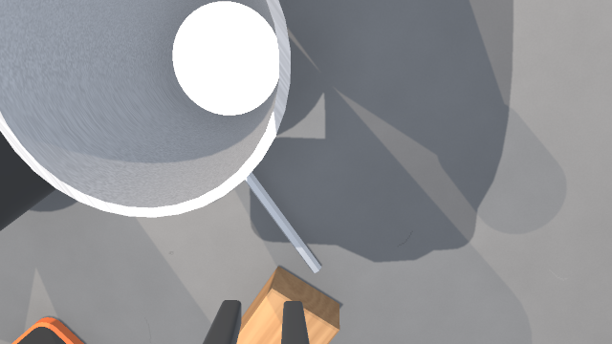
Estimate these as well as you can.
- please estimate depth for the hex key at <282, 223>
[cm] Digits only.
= 23.2
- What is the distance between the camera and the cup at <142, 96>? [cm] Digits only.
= 18.5
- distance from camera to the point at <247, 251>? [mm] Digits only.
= 245
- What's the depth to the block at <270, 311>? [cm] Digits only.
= 22.3
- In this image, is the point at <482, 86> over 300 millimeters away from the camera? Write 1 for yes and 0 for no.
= 0
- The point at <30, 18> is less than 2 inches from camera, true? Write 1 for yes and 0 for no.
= 0
